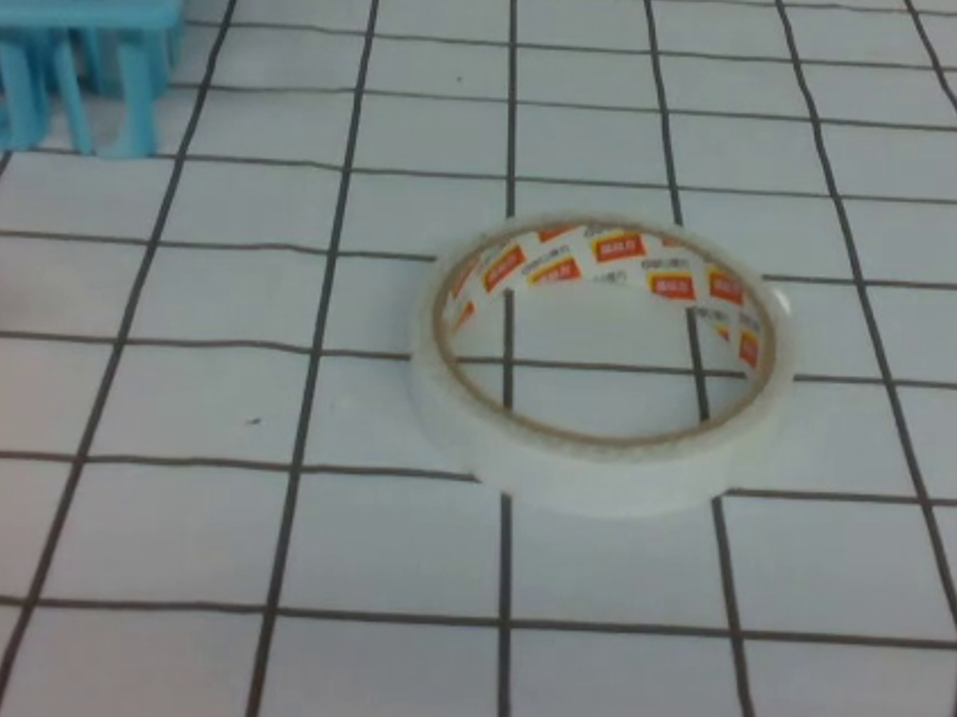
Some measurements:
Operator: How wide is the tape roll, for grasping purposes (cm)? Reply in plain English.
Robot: Just about 9.2 cm.
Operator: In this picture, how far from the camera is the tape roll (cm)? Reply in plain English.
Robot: It's roughly 30.9 cm from the lens.
